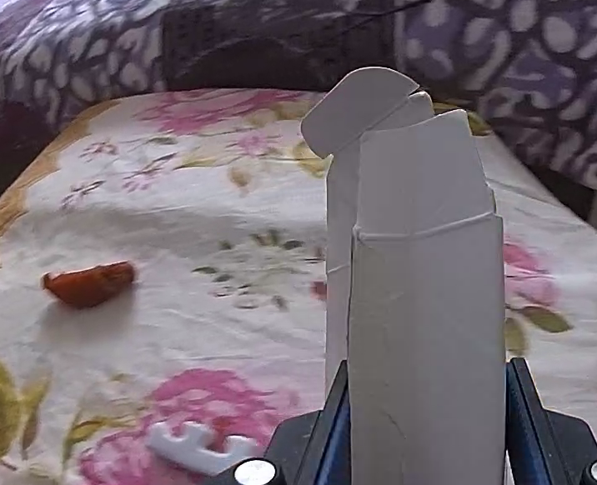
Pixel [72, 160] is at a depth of 48.1 cm.
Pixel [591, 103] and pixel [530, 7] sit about 11.0 cm from each other.
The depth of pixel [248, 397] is 27.4 cm.
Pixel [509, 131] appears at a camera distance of 46.9 cm.
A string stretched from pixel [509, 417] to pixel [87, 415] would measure 27.3 cm.
